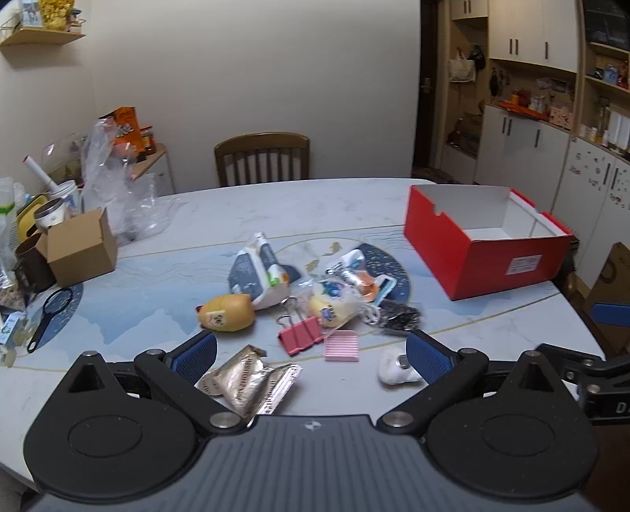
Q: Find the distance between the pink ridged card seen at (341, 345) and the camera. Give it in meters. Answer in JSON.
A: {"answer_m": 0.358}
Q: Find the depth of the black bag seen at (400, 315). Give it in meters. Answer in JSON.
A: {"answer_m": 0.366}
Q: Tell me the distance from the viewpoint to the white plush charm seen at (395, 367). Give it in meters. Answer in JSON.
A: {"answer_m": 0.305}
Q: Which of the open red box seen at (484, 252) and the wooden chair seen at (262, 158) is at the front, depth-wise? Answer in JSON.
A: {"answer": "open red box"}
Q: Estimate the distance between the camera and the silver foil packet seen at (248, 380). Give it in meters. Answer in JSON.
A: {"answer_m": 0.277}
Q: Estimate the distance between the camera and the brown cardboard box seen at (81, 246). Give it in meters. Answer in JSON.
A: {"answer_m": 0.435}
